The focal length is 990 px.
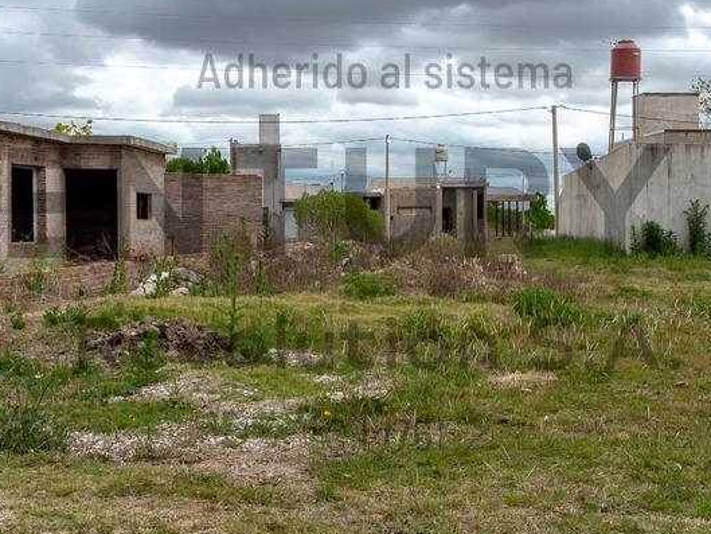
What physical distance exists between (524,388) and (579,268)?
1232cm

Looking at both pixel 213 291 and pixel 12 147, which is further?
pixel 12 147

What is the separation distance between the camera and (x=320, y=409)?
6.65 meters

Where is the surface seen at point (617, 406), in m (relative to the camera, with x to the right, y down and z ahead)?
(1.77, 0.94, 6.66)

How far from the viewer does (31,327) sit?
34.8 ft

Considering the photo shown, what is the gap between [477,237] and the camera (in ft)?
84.1

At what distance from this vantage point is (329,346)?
9.23m

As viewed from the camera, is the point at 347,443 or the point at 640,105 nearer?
the point at 347,443

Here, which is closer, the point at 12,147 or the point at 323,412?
the point at 323,412

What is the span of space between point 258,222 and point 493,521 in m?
22.2

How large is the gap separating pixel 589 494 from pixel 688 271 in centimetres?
1422

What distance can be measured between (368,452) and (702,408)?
242cm

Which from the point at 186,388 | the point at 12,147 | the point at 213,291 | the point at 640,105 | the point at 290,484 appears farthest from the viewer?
the point at 640,105

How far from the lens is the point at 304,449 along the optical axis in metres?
5.77

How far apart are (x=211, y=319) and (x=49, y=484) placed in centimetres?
507

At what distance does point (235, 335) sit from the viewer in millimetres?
9257

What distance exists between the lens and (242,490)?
4.89 m

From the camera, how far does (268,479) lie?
16.8ft

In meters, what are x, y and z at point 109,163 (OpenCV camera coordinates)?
(-5.50, -2.32, 22.37)

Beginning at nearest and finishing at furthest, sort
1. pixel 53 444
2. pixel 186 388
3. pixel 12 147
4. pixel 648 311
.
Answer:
1. pixel 53 444
2. pixel 186 388
3. pixel 648 311
4. pixel 12 147

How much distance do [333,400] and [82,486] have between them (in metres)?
2.35

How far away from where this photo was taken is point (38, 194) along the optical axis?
70.3 feet

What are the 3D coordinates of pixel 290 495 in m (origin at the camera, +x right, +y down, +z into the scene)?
(-0.31, 1.10, 4.81)
